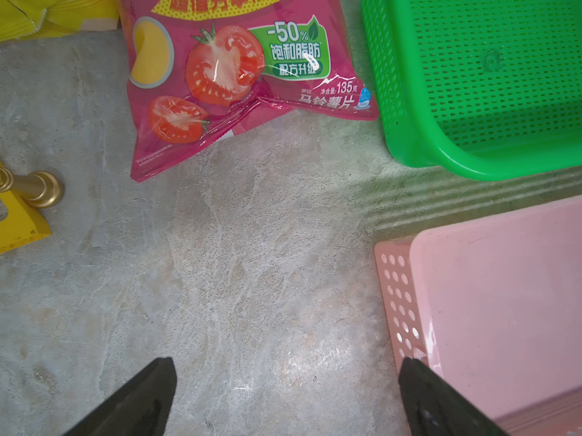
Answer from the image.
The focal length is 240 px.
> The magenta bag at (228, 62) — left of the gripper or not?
yes
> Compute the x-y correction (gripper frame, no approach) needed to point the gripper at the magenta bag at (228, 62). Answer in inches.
left by 1.6 in and up by 4.2 in
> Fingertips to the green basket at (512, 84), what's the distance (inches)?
15.8 in
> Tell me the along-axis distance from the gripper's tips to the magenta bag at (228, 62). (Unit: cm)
12.6 cm
